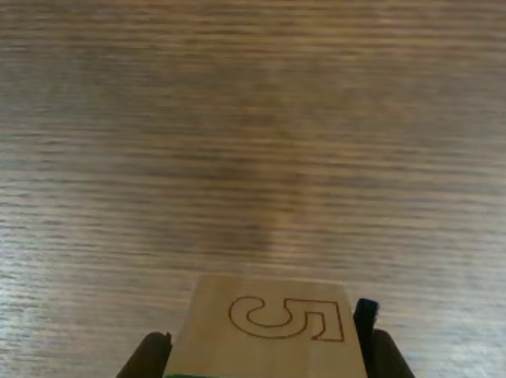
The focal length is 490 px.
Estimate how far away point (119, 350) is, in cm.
13.8
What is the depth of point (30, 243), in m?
0.129
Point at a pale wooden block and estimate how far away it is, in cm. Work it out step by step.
Position in the image: (265, 374)
Edge pixels: (167, 365), (362, 365)
Span in pixels = 362 - 167 = 195 px
Real span ≈ 3.0 cm
Depth = focal length × real span / span in pixels = 490 × 3.0 / 195 = 7.5 cm
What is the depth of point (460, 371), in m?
0.131
